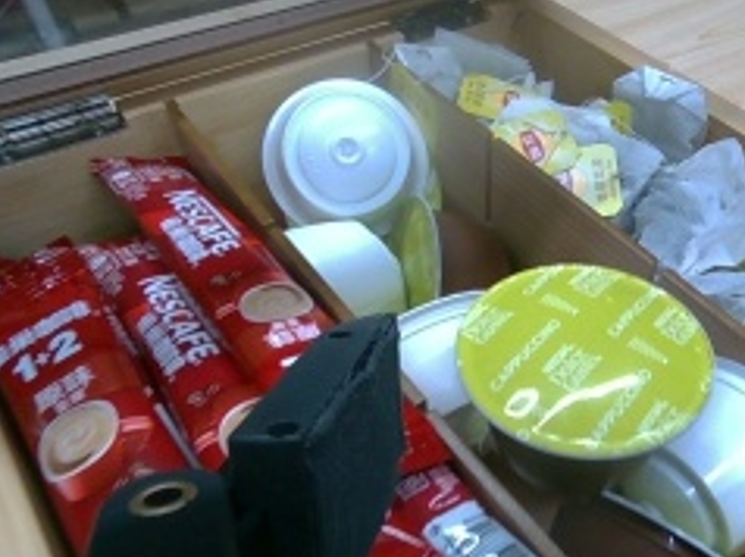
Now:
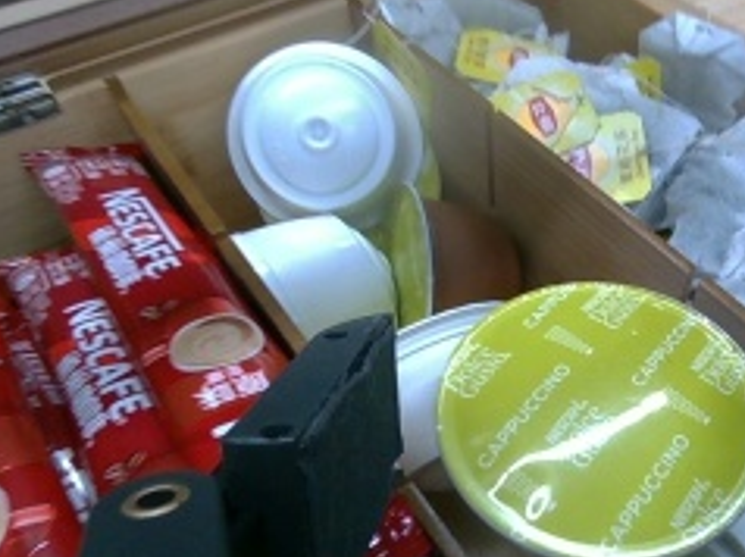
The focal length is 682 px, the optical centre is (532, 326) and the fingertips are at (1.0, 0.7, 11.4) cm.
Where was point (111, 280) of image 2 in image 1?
[181, 257]
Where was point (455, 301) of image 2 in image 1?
[459, 288]
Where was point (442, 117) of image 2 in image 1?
[447, 144]
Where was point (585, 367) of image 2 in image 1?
[572, 322]
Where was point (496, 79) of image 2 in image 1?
[492, 115]
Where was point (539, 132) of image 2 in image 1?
[530, 159]
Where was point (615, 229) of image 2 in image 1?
[594, 232]
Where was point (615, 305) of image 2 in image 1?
[594, 280]
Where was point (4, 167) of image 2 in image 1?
[75, 171]
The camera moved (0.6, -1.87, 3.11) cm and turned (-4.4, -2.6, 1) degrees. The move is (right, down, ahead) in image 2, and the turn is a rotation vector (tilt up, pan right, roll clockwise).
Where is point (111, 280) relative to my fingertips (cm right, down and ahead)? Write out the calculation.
Same point in image 1: (181, 257)
Lens distortion: small
With the camera's turn undone = (181, 257) rotated by (4.4, 2.6, -1) degrees = (214, 212)
Disparity in x = 214 - 111 = 103 px
Pixels from centre = 214 - 532 = -318 px
Depth = (focal length · move right - pixels from centre · move ahead) / disparity = (682 · 0.6 - (-318) · 3.11) / 103 = (409.2 - (-988.98)) / 103 = 1398.18 / 103 = 13.6 cm
Right of the camera = (x - centre x) · depth / focal length = (111 - 532) · 13.6 / 682 = -8.4 cm
Down from the camera = (y - centre y) · depth / focal length = (280 - 326) · 13.6 / 682 = -0.9 cm
Offset = (right, down, depth) - fingertips = (-8.4, -0.9, 13.6) - (1.0, 0.7, 11.4) = (-9.4, -1.6, 2.2) cm
Between the fingers? no
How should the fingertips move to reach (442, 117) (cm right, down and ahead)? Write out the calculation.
Same point in image 1: (447, 144)
Lens distortion: small
With the camera's turn undone = (447, 144) rotated by (4.4, 2.6, -1) degrees = (473, 89)
Disparity in x = 473 - 442 = 31 px
Pixels from centre = 473 - 532 = -59 px
Depth = (focal length · move right - pixels from centre · move ahead) / disparity = (682 · 0.6 - (-59) · 3.11) / 31 = (409.2 - (-183.49)) / 31 = 592.69 / 31 = 19.1 cm
Right of the camera = (x - centre x) · depth / focal length = (442 - 532) · 19.1 / 682 = -2.5 cm
Down from the camera = (y - centre y) · depth / focal length = (117 - 326) · 19.1 / 682 = -5.9 cm
Offset = (right, down, depth) - fingertips = (-2.5, -5.9, 19.1) - (1.0, 0.7, 11.4) = (-3.5, -6.6, 7.7) cm
Between the fingers? no
